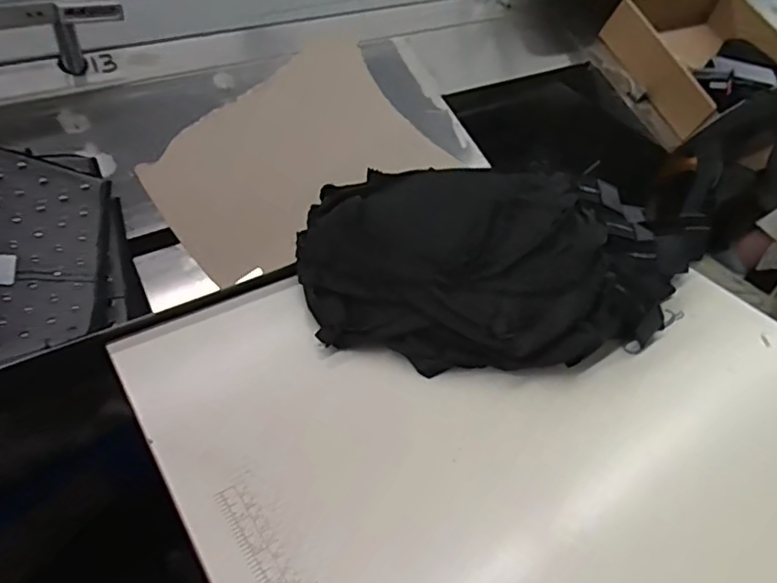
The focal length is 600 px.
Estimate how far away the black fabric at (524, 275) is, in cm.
54.7
